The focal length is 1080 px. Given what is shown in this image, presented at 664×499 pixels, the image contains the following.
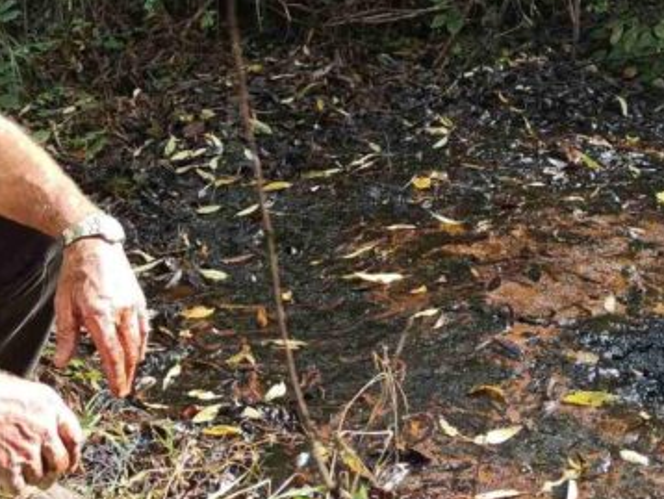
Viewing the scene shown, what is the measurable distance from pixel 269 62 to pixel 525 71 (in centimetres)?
106

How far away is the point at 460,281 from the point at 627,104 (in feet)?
4.72

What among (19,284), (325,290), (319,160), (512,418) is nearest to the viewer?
(19,284)

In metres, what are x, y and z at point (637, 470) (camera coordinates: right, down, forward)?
(0.68, 0.49, 2.56)

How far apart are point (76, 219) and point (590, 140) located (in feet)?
8.12

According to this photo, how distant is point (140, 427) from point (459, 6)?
2.73 metres

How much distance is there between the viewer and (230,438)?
2.63m

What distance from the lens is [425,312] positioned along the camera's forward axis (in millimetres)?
3112

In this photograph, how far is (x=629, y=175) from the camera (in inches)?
152

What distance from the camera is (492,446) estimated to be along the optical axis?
2.62 meters

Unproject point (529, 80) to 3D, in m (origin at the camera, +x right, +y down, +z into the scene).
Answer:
(0.79, -0.68, 4.41)

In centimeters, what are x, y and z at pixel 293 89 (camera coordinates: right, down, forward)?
(-15, -65, 437)

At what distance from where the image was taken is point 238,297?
128 inches

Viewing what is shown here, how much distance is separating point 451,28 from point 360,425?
2377 mm

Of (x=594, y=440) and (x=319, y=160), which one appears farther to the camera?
(x=319, y=160)

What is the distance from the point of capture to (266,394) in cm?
280

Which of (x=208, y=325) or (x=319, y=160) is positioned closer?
(x=208, y=325)

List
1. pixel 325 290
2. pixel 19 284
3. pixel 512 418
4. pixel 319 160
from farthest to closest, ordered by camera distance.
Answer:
pixel 319 160 > pixel 325 290 > pixel 512 418 > pixel 19 284

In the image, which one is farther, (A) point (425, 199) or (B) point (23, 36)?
(B) point (23, 36)

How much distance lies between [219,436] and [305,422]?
1581 mm

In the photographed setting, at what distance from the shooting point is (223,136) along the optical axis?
408 cm

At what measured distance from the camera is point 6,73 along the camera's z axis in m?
4.31

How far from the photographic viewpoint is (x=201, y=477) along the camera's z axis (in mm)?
2473
